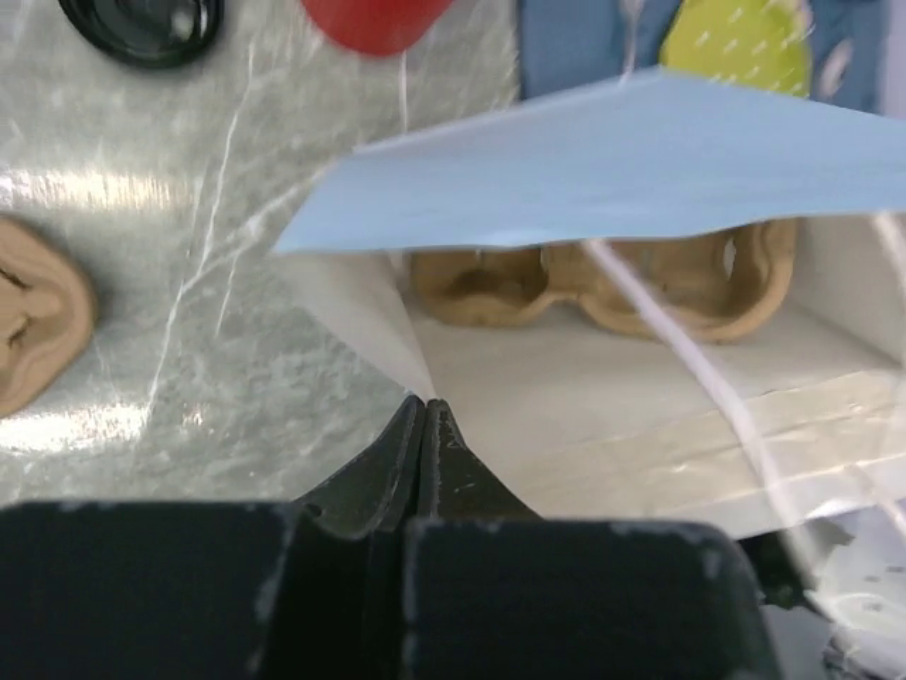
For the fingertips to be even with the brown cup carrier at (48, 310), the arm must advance 5.4 in.
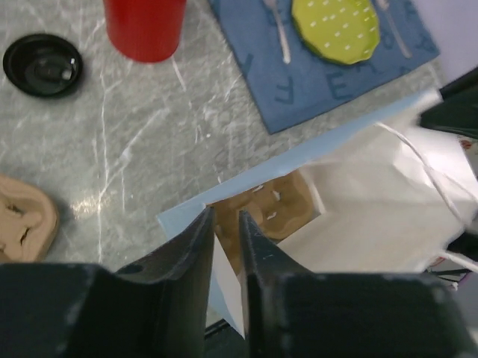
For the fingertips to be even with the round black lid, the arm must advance 11.0 in.
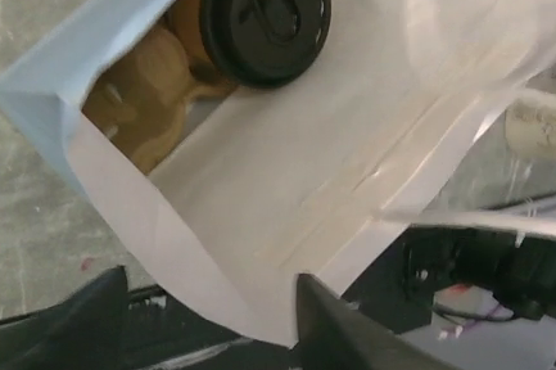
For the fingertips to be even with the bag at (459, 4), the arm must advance 6.6 in.
